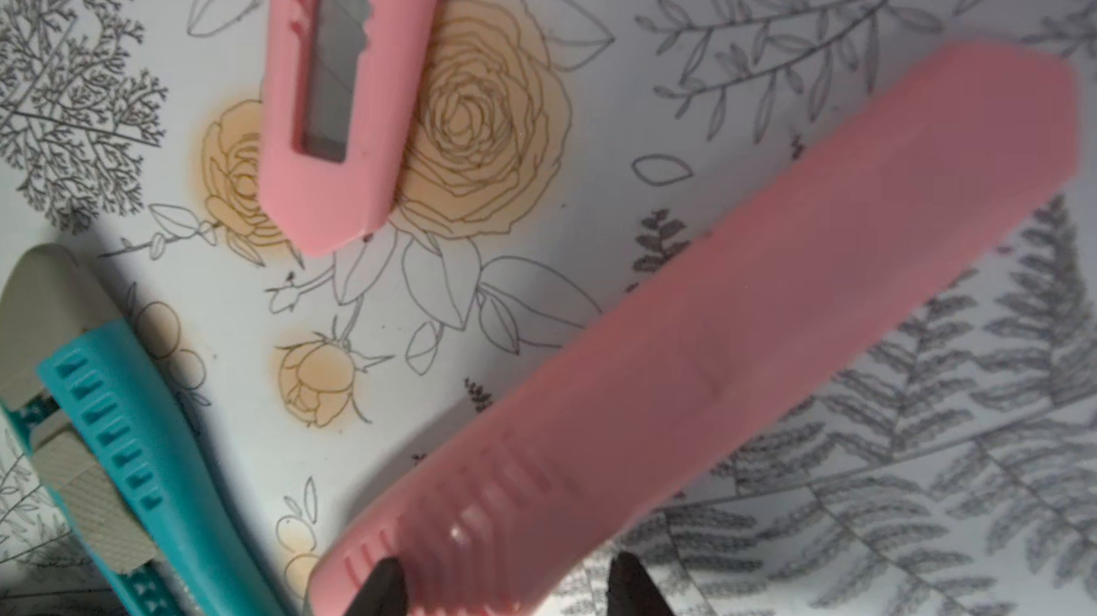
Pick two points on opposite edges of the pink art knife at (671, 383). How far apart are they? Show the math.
Physical size ≈ 11.9 cm
Edge pixels: (410, 595), (1066, 65)
Size in pixels = √((1066 − 410)² + (595 − 65)²) = 843 px
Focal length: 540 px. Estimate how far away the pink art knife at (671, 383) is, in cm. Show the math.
Distance = focal length × physical size ÷ size in pixels = 540 × 11.9 ÷ 843 = 7.6 cm
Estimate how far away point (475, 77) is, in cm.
9.3
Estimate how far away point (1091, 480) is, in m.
0.08
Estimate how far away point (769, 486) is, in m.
0.10
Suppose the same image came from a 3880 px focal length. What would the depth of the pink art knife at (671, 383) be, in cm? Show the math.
Distance = focal length × physical size ÷ size in pixels = 3880 × 11.9 ÷ 843 = 54.8 cm
